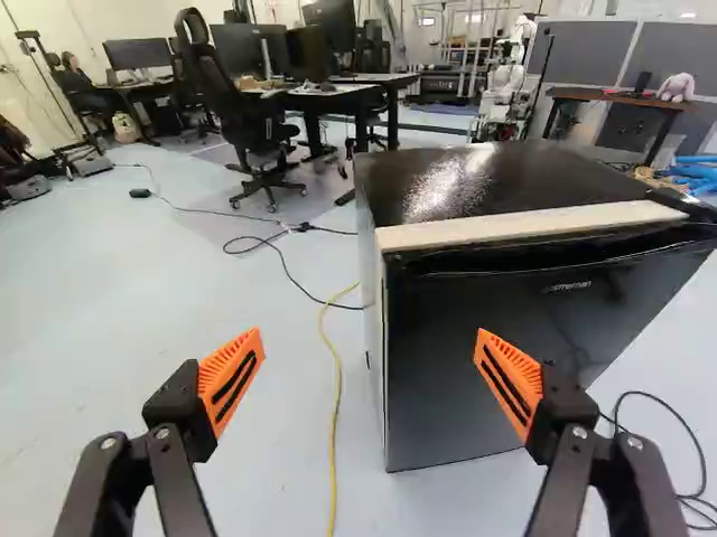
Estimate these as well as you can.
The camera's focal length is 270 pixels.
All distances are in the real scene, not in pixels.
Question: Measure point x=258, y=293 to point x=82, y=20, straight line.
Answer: About 17.6 ft

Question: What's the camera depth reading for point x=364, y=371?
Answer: About 3.4 ft

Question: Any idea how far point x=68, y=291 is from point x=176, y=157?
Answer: About 9.1 ft

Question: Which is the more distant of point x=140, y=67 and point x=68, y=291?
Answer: Point x=140, y=67

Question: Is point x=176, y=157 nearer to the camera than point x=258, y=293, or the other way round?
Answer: Point x=258, y=293

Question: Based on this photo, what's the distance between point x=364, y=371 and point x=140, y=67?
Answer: About 15.6 ft

